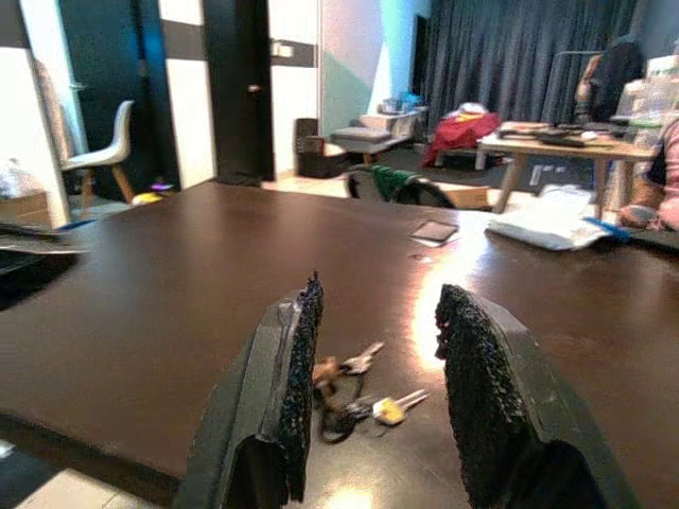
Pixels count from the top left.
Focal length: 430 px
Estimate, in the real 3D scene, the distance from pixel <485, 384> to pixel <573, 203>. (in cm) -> 70.0
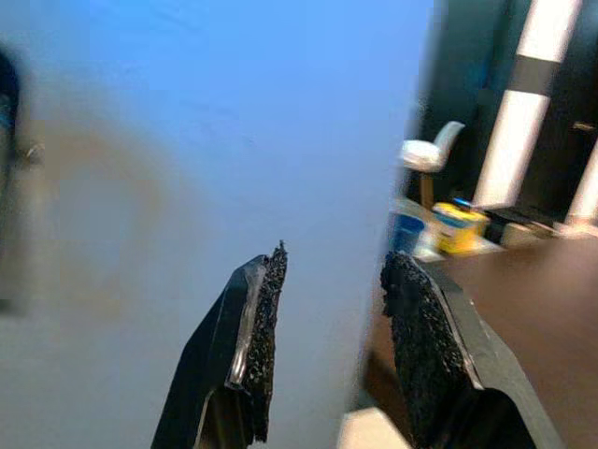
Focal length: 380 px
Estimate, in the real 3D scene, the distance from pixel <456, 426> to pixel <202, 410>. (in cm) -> 4.8
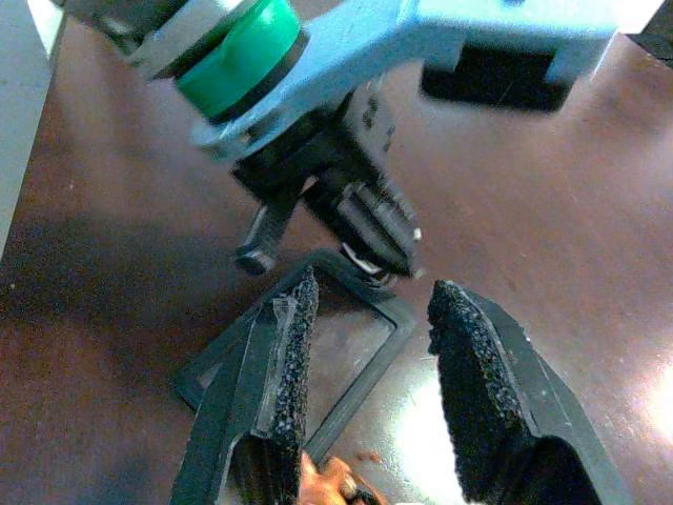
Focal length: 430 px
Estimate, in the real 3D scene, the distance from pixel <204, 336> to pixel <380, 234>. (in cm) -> 10.3
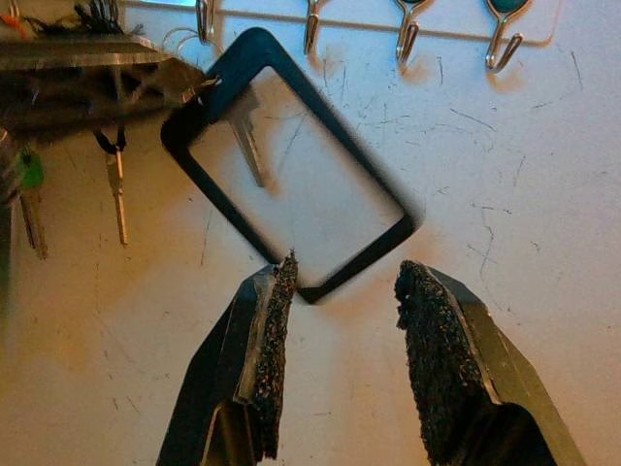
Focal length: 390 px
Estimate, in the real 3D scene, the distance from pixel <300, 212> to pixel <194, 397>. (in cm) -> 10.7
